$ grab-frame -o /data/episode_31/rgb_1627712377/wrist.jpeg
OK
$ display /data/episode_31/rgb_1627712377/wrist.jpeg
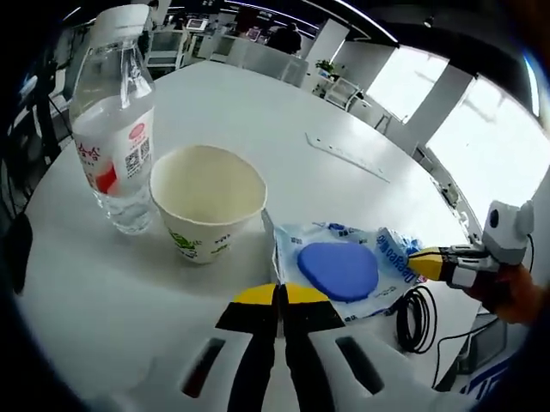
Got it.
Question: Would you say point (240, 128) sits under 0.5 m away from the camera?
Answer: yep

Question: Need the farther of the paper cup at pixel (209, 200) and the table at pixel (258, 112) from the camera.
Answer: the table

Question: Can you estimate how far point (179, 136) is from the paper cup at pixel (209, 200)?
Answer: 0.162 m

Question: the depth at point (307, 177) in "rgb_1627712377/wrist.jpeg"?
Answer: 0.290 m

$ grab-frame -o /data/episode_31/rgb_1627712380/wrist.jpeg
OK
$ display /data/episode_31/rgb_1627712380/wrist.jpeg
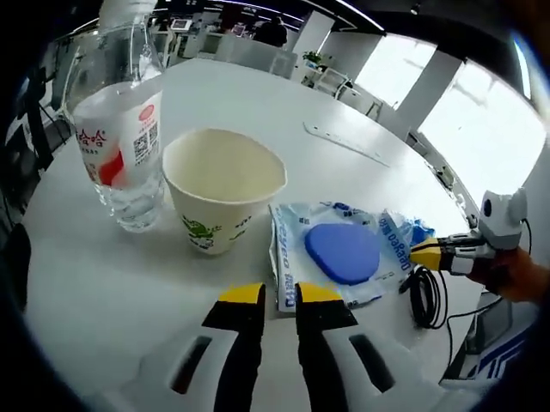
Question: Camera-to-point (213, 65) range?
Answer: 0.549 m

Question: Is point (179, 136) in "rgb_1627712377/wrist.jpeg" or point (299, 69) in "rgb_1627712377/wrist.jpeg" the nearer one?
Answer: point (179, 136) in "rgb_1627712377/wrist.jpeg"

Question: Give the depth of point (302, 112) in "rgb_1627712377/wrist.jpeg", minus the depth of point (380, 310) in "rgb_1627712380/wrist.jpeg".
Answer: 0.350 m

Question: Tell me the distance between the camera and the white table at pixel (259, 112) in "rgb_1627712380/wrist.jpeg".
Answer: 0.348 m

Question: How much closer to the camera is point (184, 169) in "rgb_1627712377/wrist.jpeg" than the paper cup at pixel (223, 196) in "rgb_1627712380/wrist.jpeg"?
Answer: 0.029 m

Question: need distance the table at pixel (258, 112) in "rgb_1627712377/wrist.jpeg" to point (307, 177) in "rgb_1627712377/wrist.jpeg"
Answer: 0.216 m

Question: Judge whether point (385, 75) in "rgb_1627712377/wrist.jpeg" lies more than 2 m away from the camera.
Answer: yep

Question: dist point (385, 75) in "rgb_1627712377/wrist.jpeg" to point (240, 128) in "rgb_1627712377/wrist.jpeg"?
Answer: 4.576 m

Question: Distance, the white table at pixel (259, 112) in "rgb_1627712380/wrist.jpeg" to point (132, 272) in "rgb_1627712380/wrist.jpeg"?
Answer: 0.359 m

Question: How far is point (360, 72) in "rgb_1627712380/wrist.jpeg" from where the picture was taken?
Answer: 3.257 m

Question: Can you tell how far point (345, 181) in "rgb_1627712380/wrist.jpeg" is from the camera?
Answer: 0.297 m

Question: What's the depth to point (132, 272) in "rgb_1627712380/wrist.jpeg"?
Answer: 0.099 m

